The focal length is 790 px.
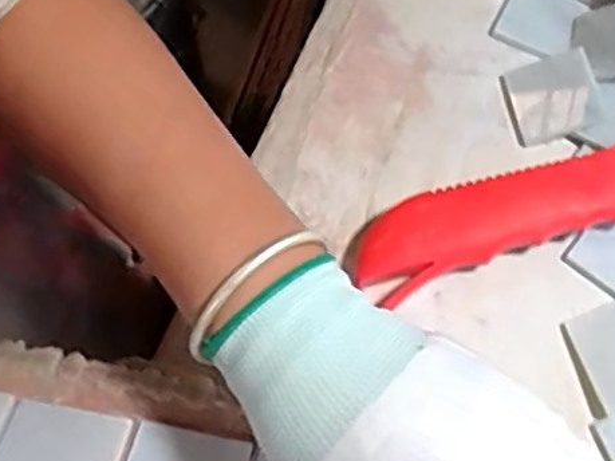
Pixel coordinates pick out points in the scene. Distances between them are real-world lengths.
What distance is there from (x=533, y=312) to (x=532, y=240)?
1.40 inches

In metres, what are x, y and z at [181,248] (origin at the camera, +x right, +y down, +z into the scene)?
(-0.044, 0.006, 0.307)

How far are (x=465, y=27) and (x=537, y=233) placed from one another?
0.148 metres

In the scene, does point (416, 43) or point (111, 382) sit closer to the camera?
point (111, 382)

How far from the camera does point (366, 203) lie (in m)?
0.408

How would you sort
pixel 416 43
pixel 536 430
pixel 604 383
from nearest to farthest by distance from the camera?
pixel 536 430 → pixel 604 383 → pixel 416 43

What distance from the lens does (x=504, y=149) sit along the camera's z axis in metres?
0.418

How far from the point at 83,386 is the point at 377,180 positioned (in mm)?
165

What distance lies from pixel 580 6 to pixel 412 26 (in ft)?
0.341

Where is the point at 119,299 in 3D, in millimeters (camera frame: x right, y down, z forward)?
(-95, 35, 449)

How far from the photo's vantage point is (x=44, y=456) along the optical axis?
0.354 meters

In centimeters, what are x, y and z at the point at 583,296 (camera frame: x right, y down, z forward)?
(13.9, 3.3, 38.4)

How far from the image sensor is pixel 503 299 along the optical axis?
38.6cm

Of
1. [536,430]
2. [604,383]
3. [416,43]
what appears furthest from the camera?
[416,43]

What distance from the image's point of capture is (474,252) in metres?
0.372

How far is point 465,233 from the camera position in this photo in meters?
0.371

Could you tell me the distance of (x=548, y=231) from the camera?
14.88 inches

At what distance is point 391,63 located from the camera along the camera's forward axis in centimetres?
45.0

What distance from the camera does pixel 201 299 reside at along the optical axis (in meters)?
0.306

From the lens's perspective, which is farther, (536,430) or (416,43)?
(416,43)

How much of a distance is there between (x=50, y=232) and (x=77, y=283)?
37 millimetres

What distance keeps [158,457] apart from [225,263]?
0.099 meters
